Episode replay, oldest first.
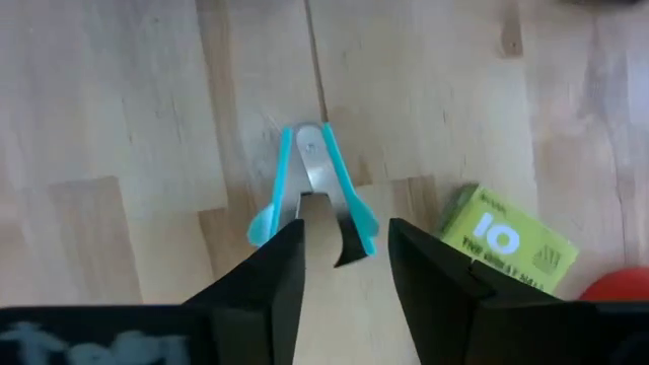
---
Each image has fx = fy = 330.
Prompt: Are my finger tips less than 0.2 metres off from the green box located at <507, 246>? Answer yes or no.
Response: Yes.

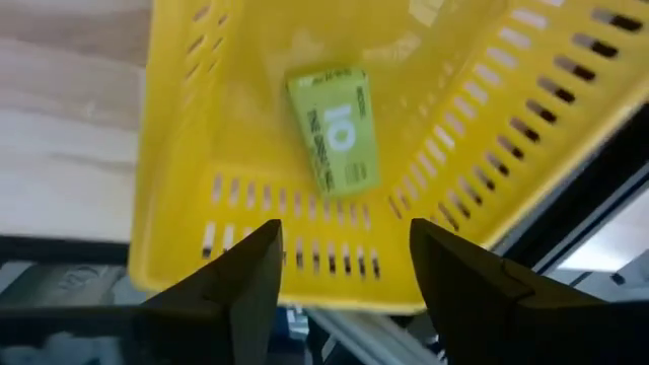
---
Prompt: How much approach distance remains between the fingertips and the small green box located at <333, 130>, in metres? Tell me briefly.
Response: Still 0.039 metres.

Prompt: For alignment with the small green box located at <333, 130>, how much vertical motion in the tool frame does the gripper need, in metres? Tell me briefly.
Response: 0.028 metres up in the wrist view.

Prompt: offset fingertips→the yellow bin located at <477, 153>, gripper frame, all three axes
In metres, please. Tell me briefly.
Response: Roughly 0.048 metres to the right, 0.022 metres up and 0.025 metres forward.

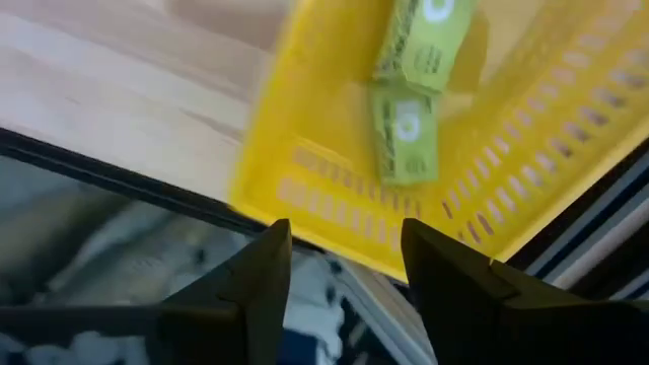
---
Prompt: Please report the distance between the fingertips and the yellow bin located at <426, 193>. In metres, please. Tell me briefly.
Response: Distance is 0.090 metres.

